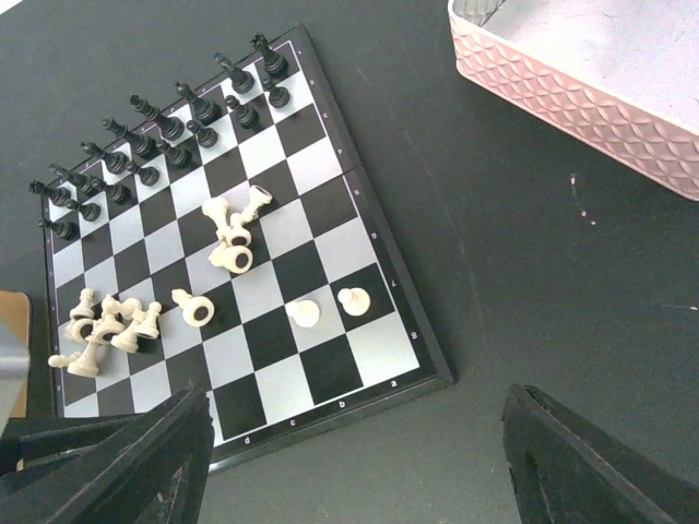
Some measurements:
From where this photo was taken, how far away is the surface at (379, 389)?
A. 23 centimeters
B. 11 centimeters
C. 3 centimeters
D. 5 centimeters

A

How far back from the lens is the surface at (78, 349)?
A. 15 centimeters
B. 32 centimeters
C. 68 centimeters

B

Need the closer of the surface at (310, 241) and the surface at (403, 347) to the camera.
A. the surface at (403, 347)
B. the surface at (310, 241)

A

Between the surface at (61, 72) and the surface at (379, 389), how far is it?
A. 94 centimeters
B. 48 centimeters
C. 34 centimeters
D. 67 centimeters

B

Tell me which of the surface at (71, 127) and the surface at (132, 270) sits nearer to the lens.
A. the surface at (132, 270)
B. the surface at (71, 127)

A

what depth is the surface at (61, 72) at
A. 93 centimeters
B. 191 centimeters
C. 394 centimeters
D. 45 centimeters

D

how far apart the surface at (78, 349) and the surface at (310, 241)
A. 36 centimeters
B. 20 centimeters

B

